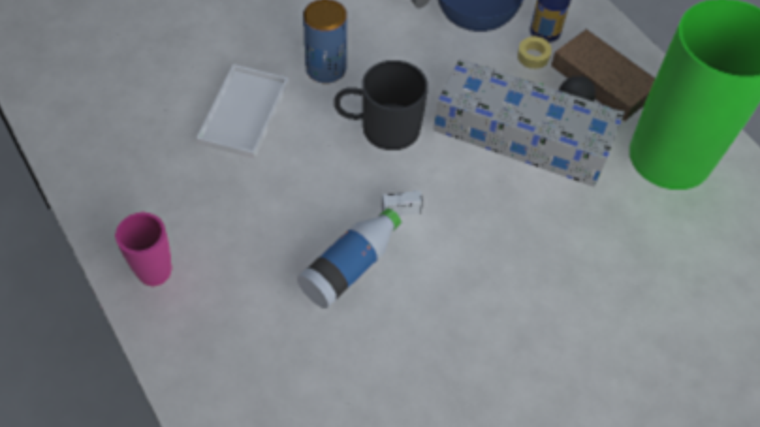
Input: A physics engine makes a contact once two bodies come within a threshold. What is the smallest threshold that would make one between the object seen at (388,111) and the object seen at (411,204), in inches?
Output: about 3.8 inches
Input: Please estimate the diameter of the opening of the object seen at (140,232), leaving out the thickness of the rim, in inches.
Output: about 2.1 inches
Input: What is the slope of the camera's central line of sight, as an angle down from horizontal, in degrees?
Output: about 56°
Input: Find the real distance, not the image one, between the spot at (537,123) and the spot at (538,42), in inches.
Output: about 8.6 inches
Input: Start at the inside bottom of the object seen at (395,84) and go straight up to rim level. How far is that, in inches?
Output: about 3.6 inches
